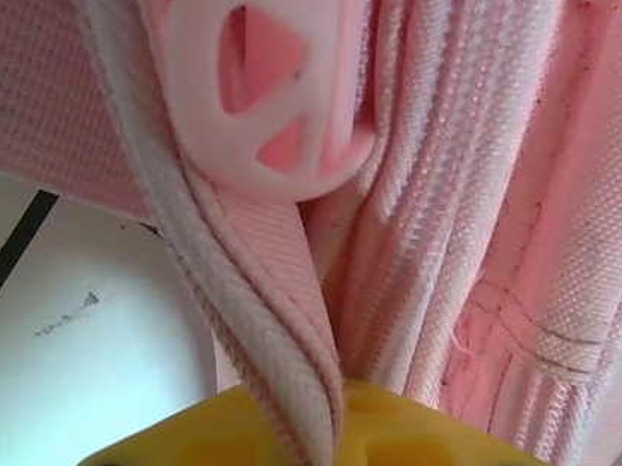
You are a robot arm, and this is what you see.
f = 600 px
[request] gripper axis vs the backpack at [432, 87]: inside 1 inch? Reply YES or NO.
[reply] NO.
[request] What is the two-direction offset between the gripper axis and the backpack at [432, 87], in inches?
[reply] Right: 0.6 inches / up: 1.9 inches.
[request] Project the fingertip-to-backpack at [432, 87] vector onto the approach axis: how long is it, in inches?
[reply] 0.3 inches.
